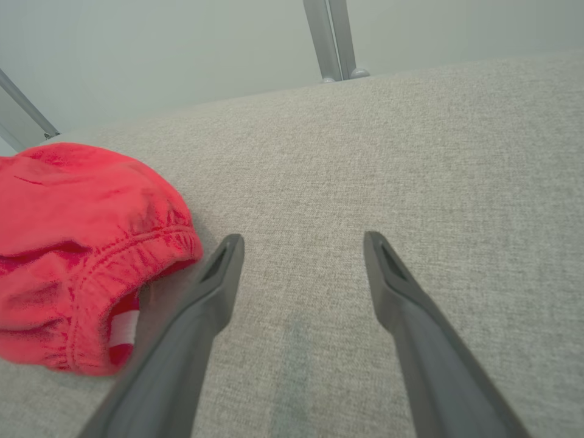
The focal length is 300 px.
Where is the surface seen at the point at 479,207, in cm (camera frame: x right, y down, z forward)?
(9.3, -0.6, 14.7)

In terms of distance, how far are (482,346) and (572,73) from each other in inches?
8.56

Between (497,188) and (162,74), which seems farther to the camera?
(162,74)

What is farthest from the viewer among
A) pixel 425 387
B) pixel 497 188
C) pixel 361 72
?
pixel 361 72

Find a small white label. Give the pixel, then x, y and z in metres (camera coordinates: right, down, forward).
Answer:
[124, 329], at (-0.082, 0.054, 0.146)

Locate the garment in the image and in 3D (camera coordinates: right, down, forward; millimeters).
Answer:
(43, 243), at (-115, 11, 136)

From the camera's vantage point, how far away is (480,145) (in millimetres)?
175

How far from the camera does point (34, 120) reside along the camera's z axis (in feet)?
3.213

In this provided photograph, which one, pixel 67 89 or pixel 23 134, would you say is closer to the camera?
pixel 67 89

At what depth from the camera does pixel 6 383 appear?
16.8 centimetres

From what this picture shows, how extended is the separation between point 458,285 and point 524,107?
14.2 centimetres

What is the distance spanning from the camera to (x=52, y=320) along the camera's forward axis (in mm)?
128

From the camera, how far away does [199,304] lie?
3.00 inches

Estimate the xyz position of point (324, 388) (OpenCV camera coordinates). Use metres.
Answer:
(0.013, 0.065, 0.115)

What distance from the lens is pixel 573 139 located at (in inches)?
6.23

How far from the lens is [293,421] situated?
0.366 ft

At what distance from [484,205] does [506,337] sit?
0.214ft

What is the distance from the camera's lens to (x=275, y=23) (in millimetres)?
569

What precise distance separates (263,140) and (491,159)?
0.537 feet
